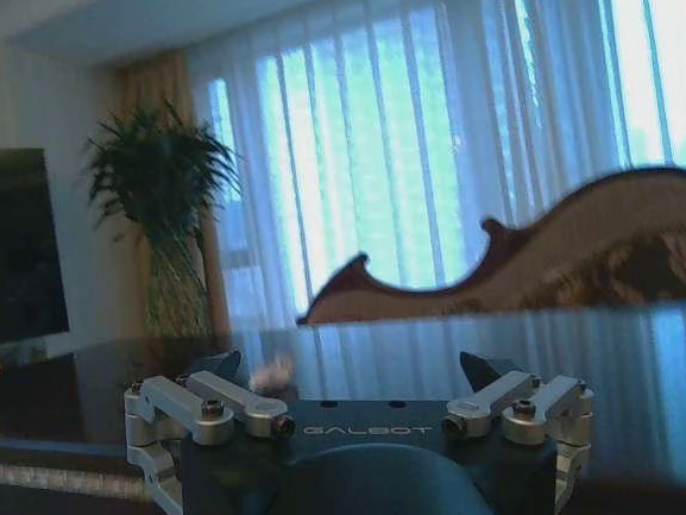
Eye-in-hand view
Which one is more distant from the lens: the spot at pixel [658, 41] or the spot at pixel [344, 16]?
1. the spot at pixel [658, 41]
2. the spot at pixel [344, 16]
2. the spot at pixel [344, 16]

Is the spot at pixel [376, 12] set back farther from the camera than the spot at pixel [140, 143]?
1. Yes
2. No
1. Yes

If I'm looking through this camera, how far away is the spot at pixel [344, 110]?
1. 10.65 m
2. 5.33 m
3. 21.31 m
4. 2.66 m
4. 2.66 m

